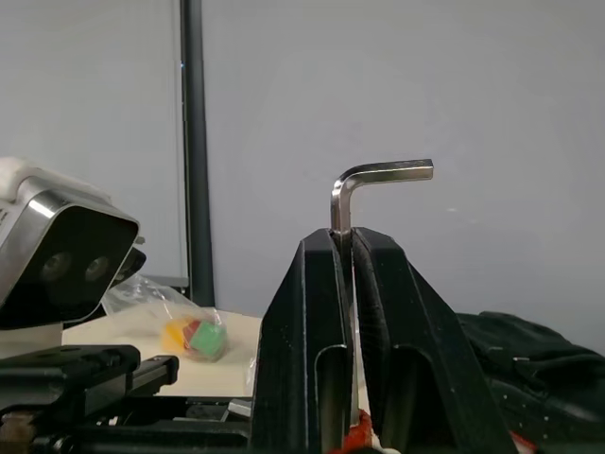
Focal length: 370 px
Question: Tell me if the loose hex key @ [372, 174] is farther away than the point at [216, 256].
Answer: no

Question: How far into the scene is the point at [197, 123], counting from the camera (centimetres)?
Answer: 98.2 centimetres

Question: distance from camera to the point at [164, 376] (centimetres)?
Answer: 15.9 centimetres

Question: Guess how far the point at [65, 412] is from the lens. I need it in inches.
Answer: 4.0 inches

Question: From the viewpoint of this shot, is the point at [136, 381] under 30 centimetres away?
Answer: yes

